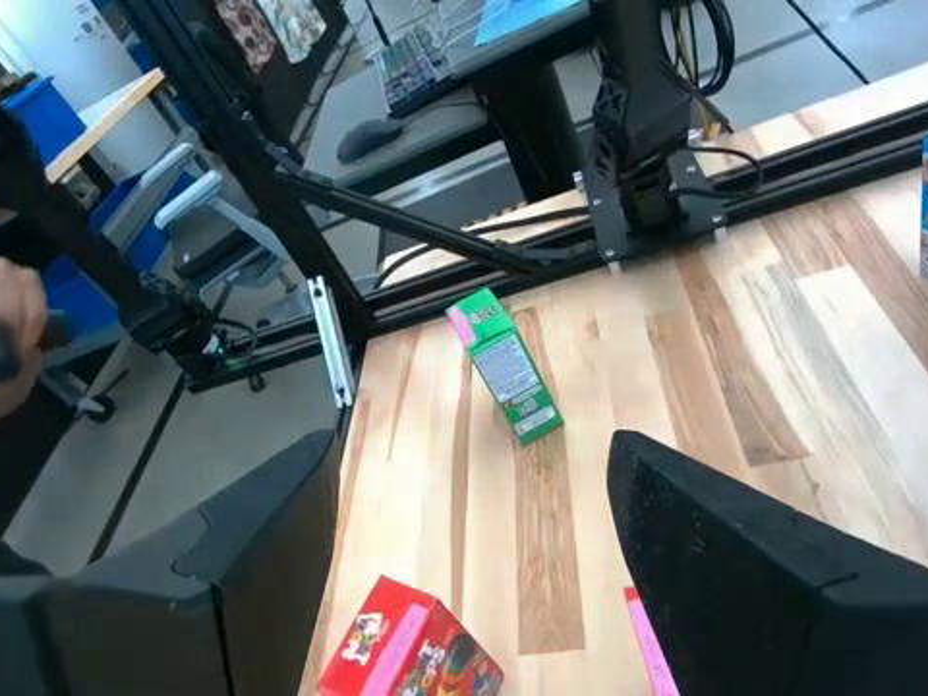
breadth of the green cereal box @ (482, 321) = 42 mm.
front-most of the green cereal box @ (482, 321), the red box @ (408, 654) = The red box.
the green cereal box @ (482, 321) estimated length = 136 mm.
